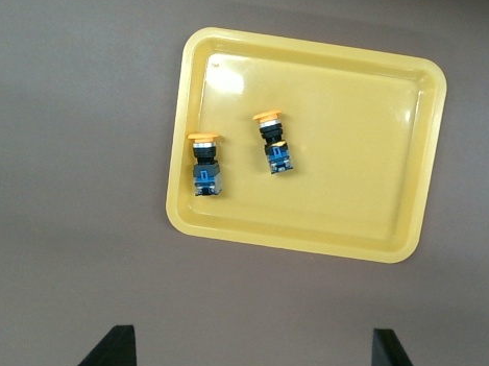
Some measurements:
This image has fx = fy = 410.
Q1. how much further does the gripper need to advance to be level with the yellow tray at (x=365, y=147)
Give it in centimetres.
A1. 38.8 centimetres.

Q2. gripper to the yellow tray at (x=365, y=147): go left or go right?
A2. Right.

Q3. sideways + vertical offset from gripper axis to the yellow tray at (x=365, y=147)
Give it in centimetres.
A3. Right: 12.3 centimetres, then up: 7.3 centimetres.

